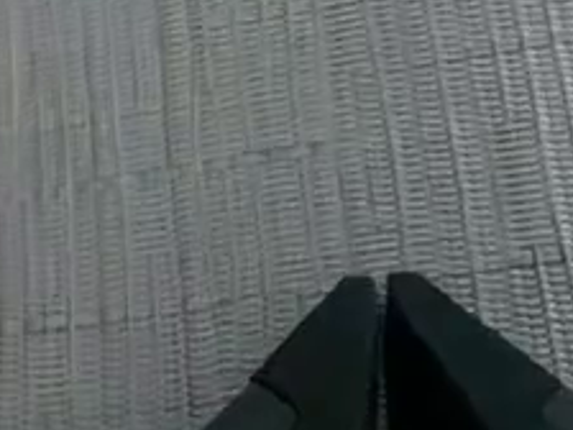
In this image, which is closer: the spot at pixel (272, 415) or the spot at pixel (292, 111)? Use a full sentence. The nearer to the camera, of the spot at pixel (272, 415) and the spot at pixel (292, 111), is the spot at pixel (272, 415).
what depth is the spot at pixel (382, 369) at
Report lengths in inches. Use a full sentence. From the lens, the spot at pixel (382, 369) is about 3.8 inches away.
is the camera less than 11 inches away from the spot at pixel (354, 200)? Yes.
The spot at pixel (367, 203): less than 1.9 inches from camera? No.
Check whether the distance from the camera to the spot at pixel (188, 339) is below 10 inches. Yes.
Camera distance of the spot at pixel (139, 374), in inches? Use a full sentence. The spot at pixel (139, 374) has a depth from the camera of 4.6 inches.
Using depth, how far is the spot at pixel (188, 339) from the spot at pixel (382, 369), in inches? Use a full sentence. From the spot at pixel (188, 339) to the spot at pixel (382, 369) it is 1.2 inches.
